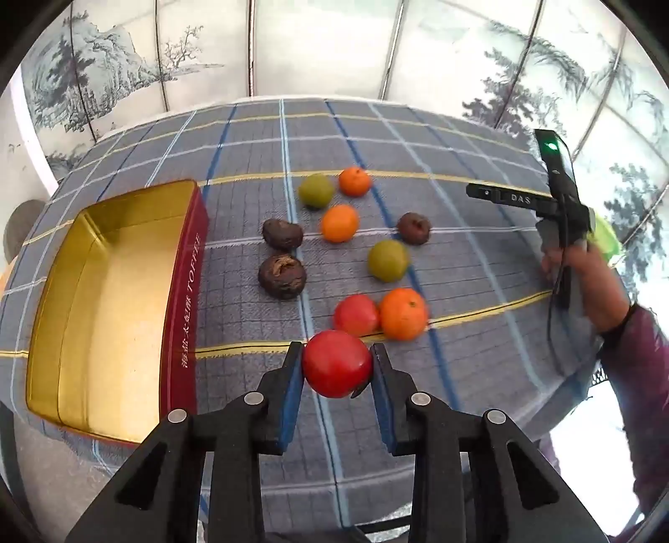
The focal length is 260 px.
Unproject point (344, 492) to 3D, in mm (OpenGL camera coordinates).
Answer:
(7, -147, -136)

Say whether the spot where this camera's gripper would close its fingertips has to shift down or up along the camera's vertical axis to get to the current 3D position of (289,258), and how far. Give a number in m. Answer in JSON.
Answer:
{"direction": "up", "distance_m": 0.054}

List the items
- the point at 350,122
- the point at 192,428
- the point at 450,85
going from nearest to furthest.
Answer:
1. the point at 192,428
2. the point at 350,122
3. the point at 450,85

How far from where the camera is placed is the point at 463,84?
0.671 meters

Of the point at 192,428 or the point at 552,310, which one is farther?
the point at 552,310

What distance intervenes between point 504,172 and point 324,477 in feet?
1.924

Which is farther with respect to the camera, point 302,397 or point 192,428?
point 302,397

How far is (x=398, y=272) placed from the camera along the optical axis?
0.702ft

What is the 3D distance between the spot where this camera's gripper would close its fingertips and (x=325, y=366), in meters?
0.031

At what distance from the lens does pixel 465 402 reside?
7.03 inches

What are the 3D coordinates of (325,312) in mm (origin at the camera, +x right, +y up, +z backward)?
(-9, -24, -211)

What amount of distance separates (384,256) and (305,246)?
0.258 feet

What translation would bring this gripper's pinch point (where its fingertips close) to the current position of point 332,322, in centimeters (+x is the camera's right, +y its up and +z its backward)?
(-0.2, 0.3, -7.7)

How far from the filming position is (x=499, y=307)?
23.4cm

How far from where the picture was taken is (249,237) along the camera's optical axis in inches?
9.64

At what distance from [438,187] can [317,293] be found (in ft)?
0.810

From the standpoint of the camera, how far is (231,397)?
0.540 ft

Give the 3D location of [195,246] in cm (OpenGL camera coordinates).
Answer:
(-12.4, 3.2, -20.2)

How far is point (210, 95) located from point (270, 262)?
100.8 centimetres

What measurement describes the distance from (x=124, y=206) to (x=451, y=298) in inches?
14.43

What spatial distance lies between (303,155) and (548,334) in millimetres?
401

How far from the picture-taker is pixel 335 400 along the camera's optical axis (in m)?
0.174

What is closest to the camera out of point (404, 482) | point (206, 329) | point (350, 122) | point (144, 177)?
point (404, 482)

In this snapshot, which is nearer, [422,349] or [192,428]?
[192,428]

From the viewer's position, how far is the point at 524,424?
0.166m

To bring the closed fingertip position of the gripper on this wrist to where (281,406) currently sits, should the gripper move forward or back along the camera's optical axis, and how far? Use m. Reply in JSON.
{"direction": "back", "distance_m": 0.055}

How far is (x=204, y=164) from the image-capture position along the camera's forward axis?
31.1 centimetres
